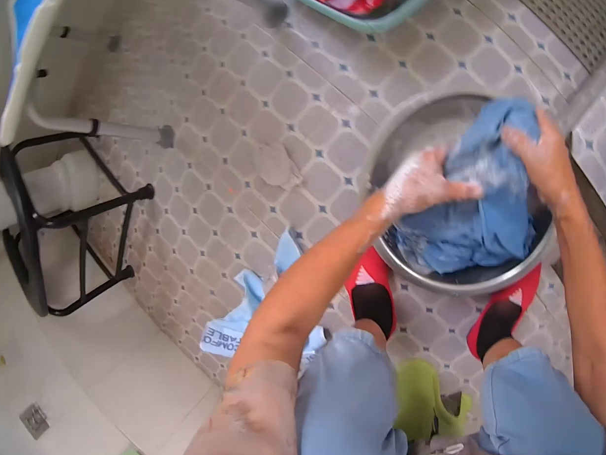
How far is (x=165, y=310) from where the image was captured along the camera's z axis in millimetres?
873

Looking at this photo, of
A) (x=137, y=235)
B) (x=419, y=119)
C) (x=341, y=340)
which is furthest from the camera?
(x=137, y=235)

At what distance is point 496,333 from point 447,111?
415 millimetres

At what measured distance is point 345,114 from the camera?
1.697 ft

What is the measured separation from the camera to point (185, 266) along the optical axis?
2.513 ft

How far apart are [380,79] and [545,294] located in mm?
543

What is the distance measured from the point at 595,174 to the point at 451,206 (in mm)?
246

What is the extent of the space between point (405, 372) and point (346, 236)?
386mm

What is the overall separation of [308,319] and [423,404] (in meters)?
0.370

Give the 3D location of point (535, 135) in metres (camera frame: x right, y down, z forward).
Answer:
(0.249, -0.104, 0.247)

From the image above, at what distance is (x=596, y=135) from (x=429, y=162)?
28.5 centimetres

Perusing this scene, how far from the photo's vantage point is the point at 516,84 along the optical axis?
0.383 metres

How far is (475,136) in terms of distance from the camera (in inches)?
11.76

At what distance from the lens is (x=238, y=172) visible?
62.6 centimetres

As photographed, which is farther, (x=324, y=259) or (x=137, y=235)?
(x=137, y=235)

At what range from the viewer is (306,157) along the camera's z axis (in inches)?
22.16

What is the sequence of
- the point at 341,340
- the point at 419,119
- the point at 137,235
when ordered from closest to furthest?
the point at 341,340
the point at 419,119
the point at 137,235

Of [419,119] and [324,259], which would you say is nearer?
[324,259]

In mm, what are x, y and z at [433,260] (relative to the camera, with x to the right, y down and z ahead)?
(200, 51, 434)

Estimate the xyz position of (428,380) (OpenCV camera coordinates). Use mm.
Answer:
(251, 328, 539)

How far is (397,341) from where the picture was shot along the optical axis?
0.604 m

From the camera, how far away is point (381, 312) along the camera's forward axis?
1.730 feet
